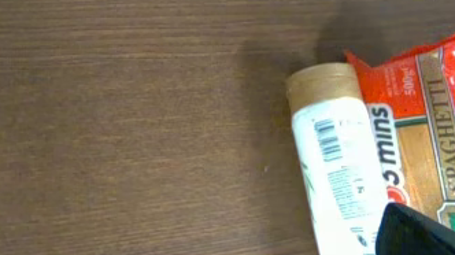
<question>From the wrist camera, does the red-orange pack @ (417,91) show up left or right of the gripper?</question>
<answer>right</answer>
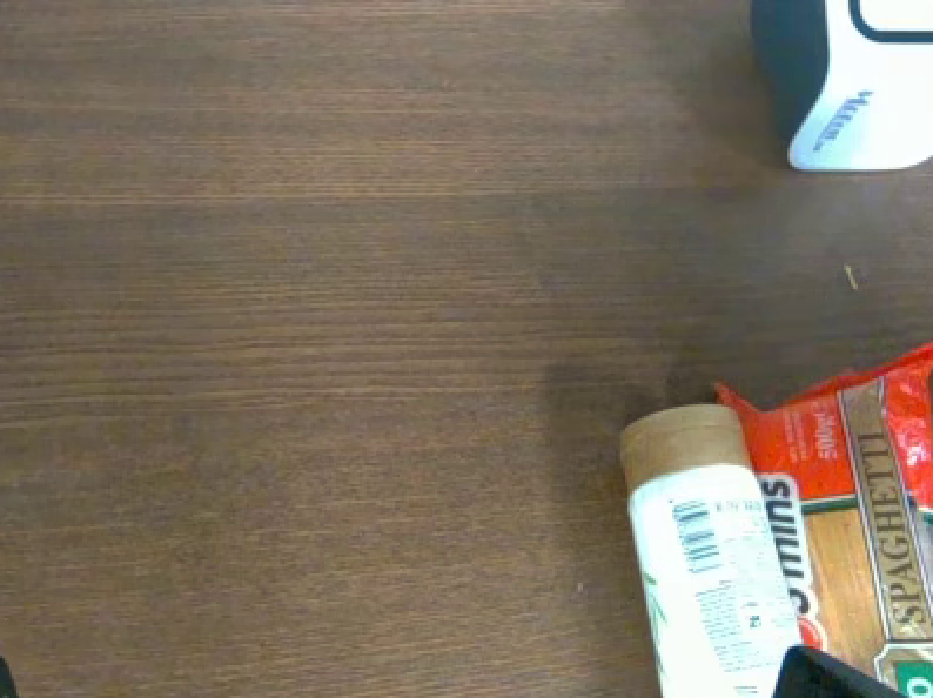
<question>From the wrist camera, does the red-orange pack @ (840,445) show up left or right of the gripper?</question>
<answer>right</answer>
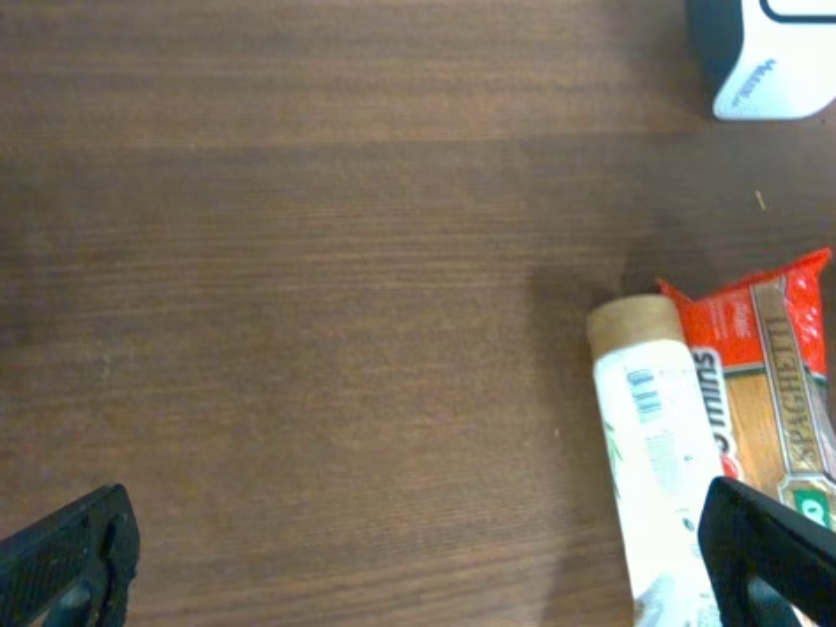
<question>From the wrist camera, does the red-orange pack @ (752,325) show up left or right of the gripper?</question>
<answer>right</answer>
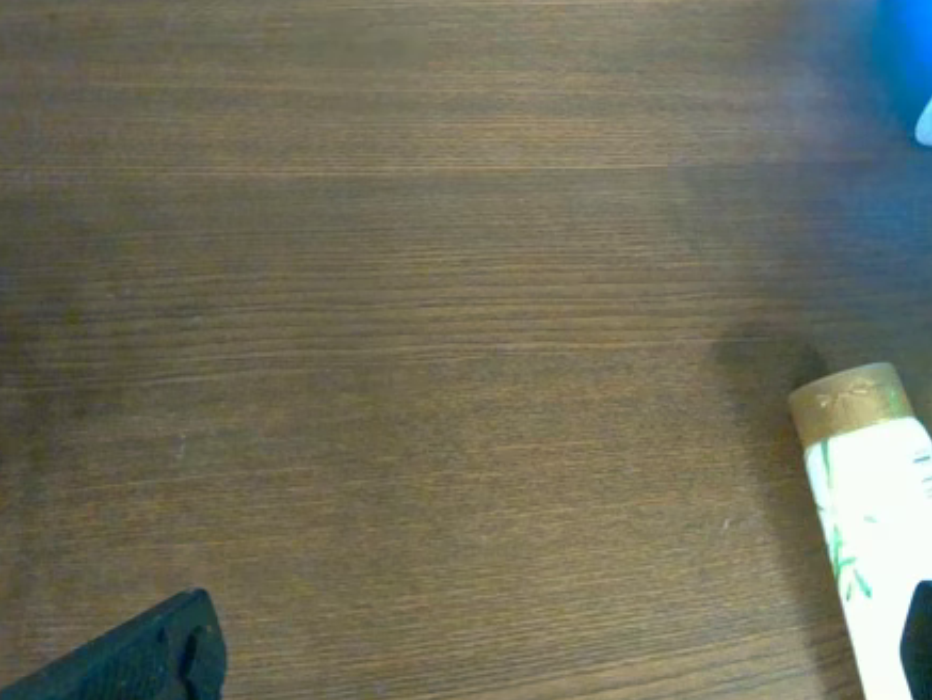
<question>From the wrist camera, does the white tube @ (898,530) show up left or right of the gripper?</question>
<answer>right</answer>
